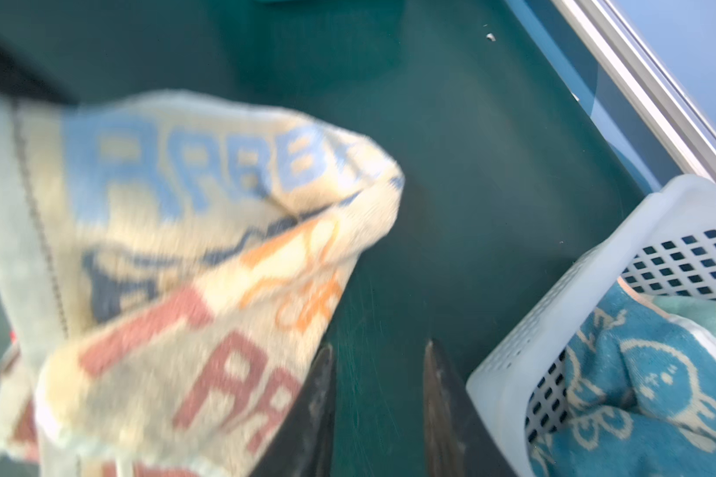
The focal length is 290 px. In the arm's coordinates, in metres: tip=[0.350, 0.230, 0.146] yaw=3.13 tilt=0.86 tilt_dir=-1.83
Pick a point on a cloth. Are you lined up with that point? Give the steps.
Cloth: pixel (672, 410)
Spot straight below the gripper: (313, 336)
Gap right in the image ~ 0.225 m
Gap up in the image ~ -0.042 m
Image right, in the arm's axes = (cos(yaw), sin(yaw)) = (cos(3.13), sin(3.13)) = (-1.000, 0.012)
Image up, in the arm's axes = (-sin(yaw), cos(yaw)) = (-0.012, -1.000)
Move = gap right * image right + gap up * image up = 0.225 * (-1.000, 0.012) + (-0.042) * (-0.012, -1.000) = (-0.224, 0.045) m
Target = tip + move = (0.350, 0.230) + (-0.224, 0.045) = (0.126, 0.275) m
Distance to move = sqrt((-0.224)**2 + 0.045**2) = 0.228 m
Lined up (within 0.02 m)? 0.228 >= 0.02, so no
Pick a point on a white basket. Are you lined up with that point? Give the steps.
White basket: pixel (687, 247)
Spot straight below the gripper: (313, 336)
Gap right in the image ~ 0.292 m
Gap up in the image ~ 0.060 m
Image right, in the arm's axes = (cos(yaw), sin(yaw)) = (cos(3.13), sin(3.13)) = (-1.000, 0.012)
Image up, in the arm's axes = (-sin(yaw), cos(yaw)) = (-0.012, -1.000)
Move = gap right * image right + gap up * image up = 0.292 * (-1.000, 0.012) + 0.060 * (-0.012, -1.000) = (-0.293, -0.056) m
Target = tip + move = (0.350, 0.230) + (-0.293, -0.056) = (0.057, 0.174) m
Distance to move = sqrt((-0.293)**2 + (-0.056)**2) = 0.298 m
Lined up (within 0.02 m)? 0.298 >= 0.02, so no
